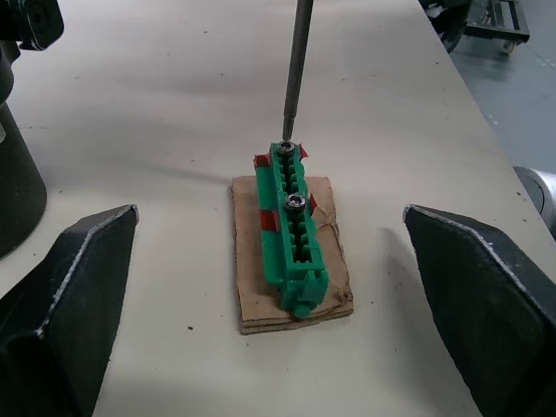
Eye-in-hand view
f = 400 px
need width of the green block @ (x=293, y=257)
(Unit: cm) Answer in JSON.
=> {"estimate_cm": 1.3}
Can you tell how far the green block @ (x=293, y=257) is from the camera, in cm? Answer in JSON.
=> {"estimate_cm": 9.2}
